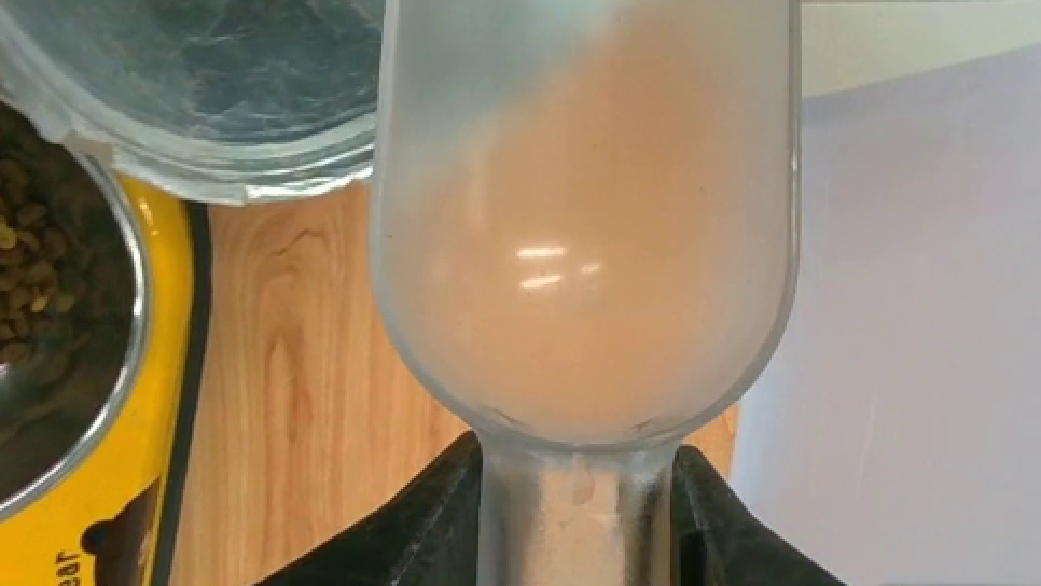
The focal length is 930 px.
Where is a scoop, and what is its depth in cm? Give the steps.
Pixel: (583, 173)
Opposite edges: (401, 351), (770, 351)
Size in the image = 770 - 401 = 369 px
Real size ≈ 5.3 cm
Distance = focal length · real size / size in the image = 930 · 5.3 / 369 = 13.4 cm
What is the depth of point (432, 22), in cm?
13.4
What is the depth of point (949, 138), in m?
0.560
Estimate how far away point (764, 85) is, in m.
0.138
